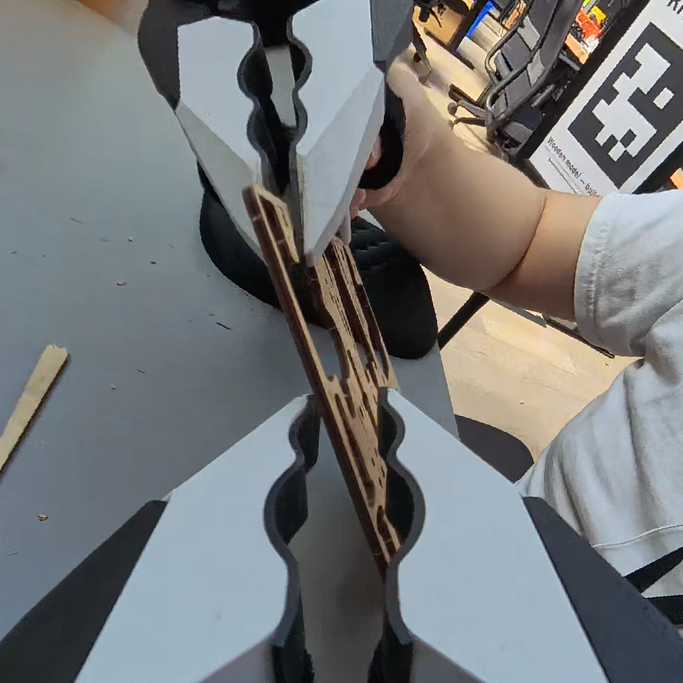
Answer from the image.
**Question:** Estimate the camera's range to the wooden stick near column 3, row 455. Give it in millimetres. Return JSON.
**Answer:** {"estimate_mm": 192}

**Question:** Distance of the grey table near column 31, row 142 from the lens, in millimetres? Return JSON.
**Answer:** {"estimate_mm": 317}

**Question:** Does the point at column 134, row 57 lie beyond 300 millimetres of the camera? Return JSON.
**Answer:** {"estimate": true}

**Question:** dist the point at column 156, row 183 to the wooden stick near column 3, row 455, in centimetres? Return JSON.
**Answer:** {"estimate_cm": 21.4}

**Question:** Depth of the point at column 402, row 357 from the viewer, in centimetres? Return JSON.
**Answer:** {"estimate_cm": 38.6}

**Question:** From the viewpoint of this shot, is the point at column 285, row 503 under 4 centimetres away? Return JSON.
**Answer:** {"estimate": false}

